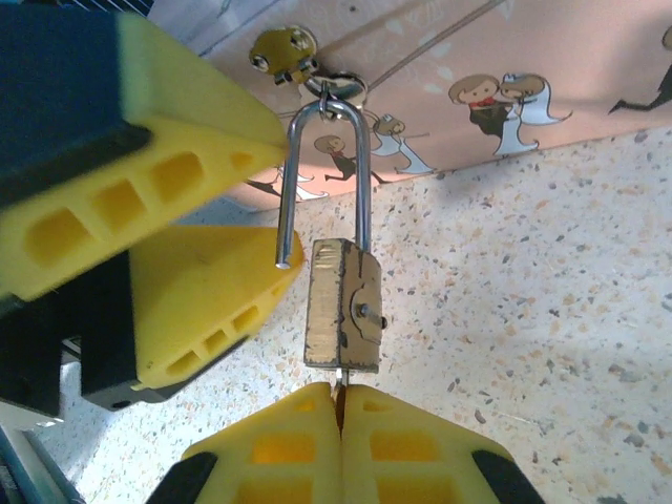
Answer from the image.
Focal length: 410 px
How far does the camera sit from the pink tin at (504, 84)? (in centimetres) 11.1
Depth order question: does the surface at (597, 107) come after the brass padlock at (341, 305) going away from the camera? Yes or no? Yes
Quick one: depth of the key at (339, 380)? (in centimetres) 9.0
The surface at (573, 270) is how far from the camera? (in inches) 4.5
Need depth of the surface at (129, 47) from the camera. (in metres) 0.072
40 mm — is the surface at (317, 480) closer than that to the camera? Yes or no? No
